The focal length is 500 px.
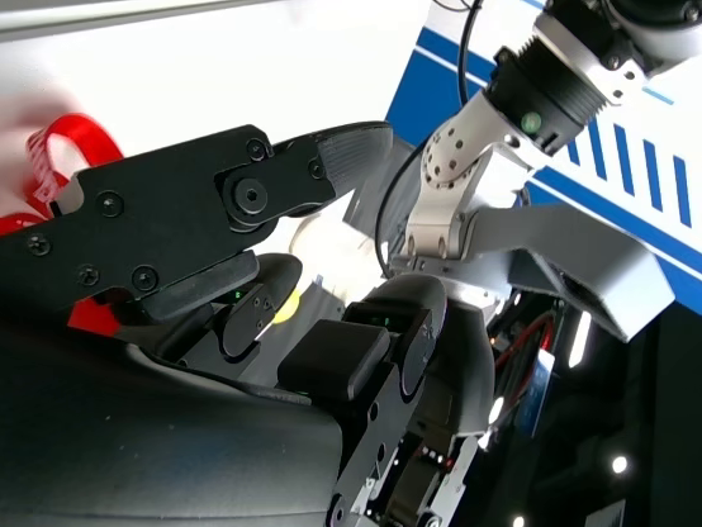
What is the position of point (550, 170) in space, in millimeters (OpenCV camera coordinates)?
(435, -203, 1102)

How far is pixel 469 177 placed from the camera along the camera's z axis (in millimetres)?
305

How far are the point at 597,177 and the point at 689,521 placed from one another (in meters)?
2.179

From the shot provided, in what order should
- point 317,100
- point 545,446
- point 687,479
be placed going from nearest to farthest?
point 317,100, point 687,479, point 545,446

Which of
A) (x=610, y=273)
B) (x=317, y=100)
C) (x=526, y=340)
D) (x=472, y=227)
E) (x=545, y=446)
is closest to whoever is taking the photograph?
(x=610, y=273)

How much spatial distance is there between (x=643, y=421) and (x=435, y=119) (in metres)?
2.749

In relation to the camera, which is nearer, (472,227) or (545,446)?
(472,227)

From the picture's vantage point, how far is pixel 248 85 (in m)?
0.356

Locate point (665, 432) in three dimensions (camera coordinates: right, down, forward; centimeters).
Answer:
(179.5, 96.5, 282.9)

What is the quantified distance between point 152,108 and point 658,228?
1.043 meters

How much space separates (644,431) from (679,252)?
8.050ft

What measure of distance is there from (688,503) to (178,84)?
300.8cm

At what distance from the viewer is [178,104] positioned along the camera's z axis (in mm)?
296

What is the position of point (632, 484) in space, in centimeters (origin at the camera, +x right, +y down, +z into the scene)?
(156.5, 122.8, 274.4)

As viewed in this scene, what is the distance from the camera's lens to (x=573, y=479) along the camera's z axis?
10.339 ft

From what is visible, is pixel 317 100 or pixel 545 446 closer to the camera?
pixel 317 100

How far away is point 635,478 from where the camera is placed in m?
2.772

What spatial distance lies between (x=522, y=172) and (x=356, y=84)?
1.007ft

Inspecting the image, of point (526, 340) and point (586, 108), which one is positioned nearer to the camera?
point (586, 108)

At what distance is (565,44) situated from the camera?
274 millimetres

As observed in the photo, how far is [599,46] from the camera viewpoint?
0.268 meters

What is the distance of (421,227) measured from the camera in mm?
321

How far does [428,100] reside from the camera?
1.187 meters
